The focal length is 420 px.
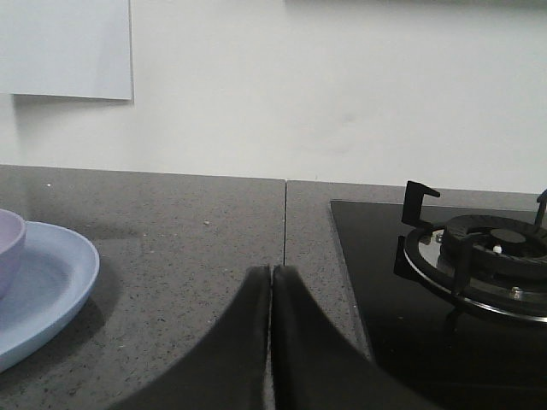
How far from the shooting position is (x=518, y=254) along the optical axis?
0.386 m

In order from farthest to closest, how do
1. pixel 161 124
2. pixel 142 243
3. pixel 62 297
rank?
pixel 161 124
pixel 142 243
pixel 62 297

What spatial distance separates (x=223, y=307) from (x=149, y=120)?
414mm

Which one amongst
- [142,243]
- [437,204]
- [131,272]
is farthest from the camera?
[437,204]

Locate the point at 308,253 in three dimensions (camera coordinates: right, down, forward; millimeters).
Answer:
(31, 62, 419)

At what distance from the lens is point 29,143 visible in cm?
66.1

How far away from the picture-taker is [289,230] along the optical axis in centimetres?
47.2

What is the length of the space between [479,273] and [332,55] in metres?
0.388

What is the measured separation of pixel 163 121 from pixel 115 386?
18.62 inches

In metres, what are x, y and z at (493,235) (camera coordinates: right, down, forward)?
(0.204, 0.042, 0.402)

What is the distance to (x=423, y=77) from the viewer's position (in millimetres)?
642

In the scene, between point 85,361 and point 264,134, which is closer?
point 85,361

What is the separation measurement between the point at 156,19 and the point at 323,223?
38.1 cm

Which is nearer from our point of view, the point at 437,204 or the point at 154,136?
the point at 437,204

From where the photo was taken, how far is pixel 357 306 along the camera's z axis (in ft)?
1.099

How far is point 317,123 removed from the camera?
662 millimetres

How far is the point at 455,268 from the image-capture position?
1.263 feet

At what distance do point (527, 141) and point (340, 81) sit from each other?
1.034 feet

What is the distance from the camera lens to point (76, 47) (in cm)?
60.3

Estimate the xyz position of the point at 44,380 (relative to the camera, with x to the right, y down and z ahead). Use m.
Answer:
(-0.137, 0.112, 0.249)

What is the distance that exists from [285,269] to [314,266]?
288mm

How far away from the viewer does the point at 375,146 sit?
2.217 ft

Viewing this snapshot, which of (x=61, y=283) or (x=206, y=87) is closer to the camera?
(x=61, y=283)
